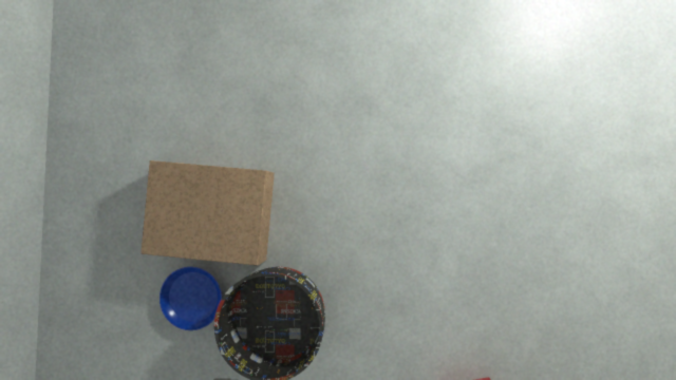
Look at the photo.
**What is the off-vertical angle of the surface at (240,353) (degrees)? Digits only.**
3

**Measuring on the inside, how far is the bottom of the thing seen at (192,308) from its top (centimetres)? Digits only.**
0.8

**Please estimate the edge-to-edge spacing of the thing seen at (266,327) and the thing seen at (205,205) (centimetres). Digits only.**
0.6

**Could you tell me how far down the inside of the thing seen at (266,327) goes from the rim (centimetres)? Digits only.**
5.4

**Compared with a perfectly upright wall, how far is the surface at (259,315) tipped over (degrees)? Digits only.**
90

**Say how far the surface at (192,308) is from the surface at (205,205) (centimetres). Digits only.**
12.9

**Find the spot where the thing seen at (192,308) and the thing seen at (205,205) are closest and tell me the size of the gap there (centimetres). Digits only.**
1.4

